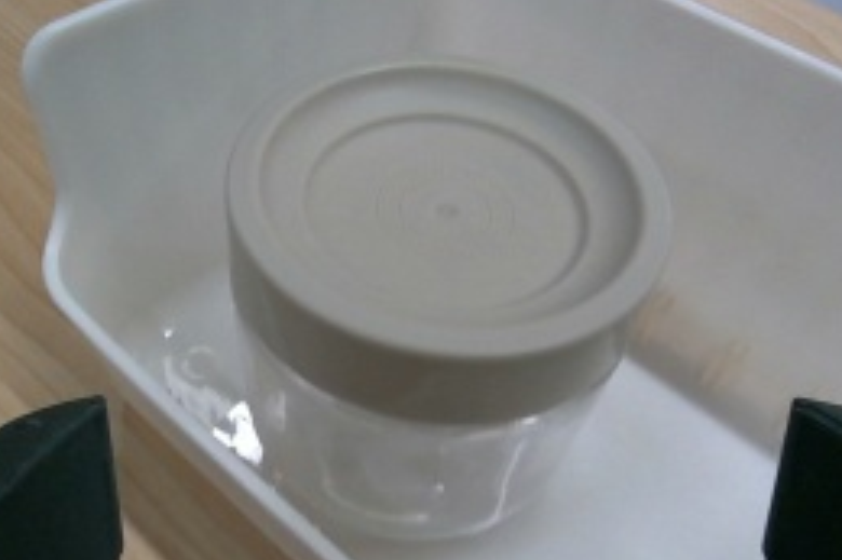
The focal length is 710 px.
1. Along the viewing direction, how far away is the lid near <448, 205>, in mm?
128 mm
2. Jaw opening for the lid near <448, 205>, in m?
0.072 m
